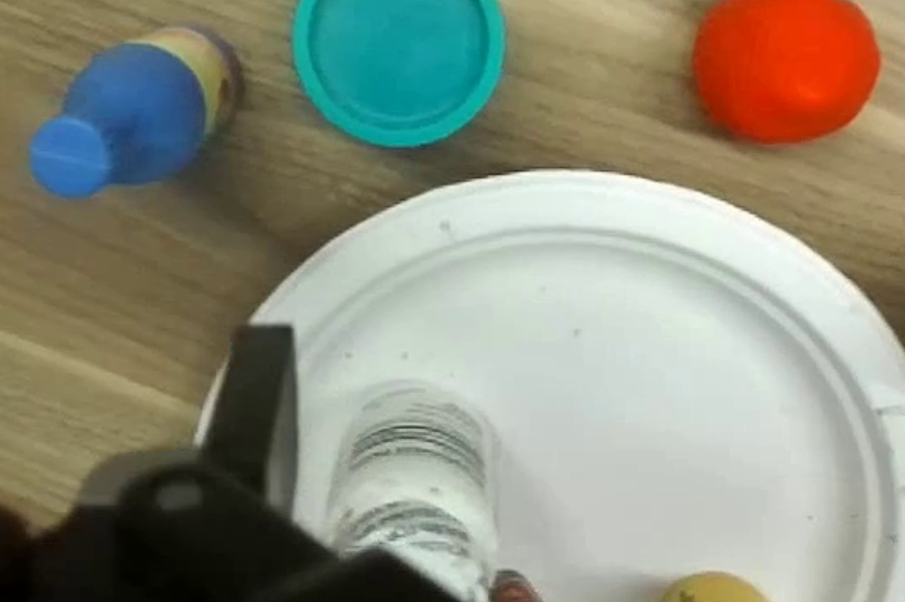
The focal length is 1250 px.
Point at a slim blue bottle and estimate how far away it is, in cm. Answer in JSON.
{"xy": [155, 92], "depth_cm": 28.1}
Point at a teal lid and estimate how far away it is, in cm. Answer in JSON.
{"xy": [397, 16], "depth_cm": 29.7}
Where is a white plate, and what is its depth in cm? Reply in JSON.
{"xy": [684, 368], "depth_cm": 36.6}
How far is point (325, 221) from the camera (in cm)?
36.3
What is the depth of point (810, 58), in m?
0.300
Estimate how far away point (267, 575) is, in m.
0.099
